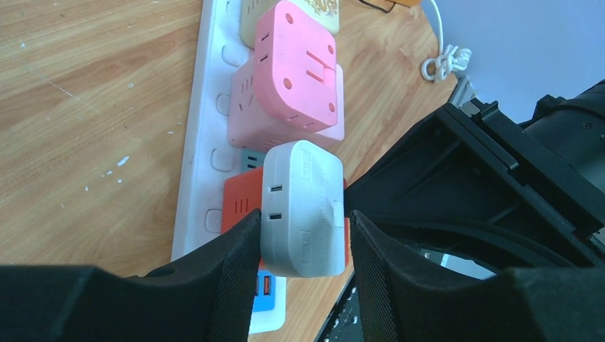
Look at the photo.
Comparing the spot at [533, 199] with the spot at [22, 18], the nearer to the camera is the spot at [533, 199].
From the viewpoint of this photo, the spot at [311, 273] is 140 millimetres away.
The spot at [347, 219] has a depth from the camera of 178 millimetres.
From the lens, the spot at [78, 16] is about 198 millimetres away.
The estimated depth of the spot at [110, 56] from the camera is 206 millimetres.
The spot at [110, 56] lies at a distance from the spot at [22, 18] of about 45 millimetres.
